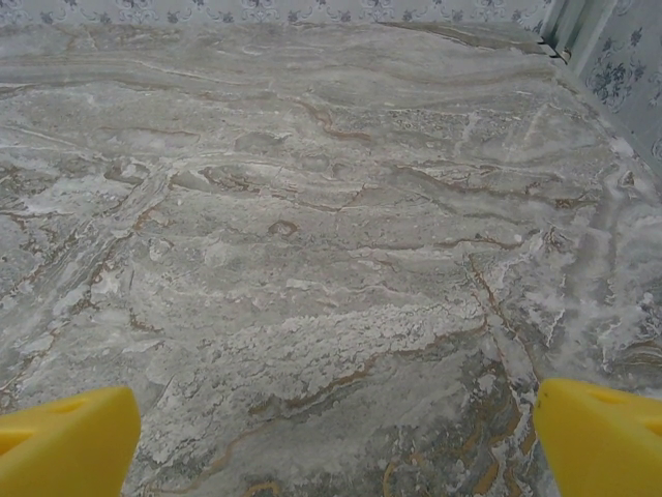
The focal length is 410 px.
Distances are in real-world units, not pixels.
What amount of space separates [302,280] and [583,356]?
128 mm

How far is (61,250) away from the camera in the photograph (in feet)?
0.66

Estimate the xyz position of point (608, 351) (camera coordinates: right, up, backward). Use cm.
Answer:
(11.9, -4.4, -17.3)

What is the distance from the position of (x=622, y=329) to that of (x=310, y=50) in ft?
1.00

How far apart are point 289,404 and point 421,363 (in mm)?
56

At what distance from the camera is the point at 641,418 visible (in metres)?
0.07

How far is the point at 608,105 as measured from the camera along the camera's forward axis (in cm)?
38.8

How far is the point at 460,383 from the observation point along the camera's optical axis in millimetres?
162

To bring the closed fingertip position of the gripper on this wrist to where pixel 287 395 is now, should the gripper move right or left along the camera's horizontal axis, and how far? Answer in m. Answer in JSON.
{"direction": "left", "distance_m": 0.019}

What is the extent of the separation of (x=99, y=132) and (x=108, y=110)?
0.085 feet

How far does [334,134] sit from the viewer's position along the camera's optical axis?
0.27m

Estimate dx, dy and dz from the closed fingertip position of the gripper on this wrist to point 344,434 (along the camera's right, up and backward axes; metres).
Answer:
(0.004, -0.033, -0.056)

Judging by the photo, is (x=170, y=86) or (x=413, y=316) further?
(x=170, y=86)

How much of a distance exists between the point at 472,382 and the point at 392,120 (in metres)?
0.19

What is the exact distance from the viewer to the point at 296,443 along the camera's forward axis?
146mm

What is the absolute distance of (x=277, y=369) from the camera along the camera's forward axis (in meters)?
0.16

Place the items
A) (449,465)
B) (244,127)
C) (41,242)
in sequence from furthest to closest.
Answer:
1. (244,127)
2. (41,242)
3. (449,465)

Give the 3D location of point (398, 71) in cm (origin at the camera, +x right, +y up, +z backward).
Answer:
(5.4, 14.3, -32.5)

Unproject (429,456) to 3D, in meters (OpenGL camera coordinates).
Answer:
(0.035, -0.075, -0.145)

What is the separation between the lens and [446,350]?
6.76 inches

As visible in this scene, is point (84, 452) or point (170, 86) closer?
point (84, 452)

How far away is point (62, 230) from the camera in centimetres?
20.8

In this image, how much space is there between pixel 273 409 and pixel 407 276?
3.39 inches

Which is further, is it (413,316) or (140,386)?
(413,316)

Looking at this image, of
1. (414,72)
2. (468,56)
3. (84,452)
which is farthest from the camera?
(468,56)

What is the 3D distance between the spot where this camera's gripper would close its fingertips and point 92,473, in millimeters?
51

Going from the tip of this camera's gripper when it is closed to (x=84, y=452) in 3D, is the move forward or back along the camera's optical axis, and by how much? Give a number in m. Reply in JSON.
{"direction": "back", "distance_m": 0.018}
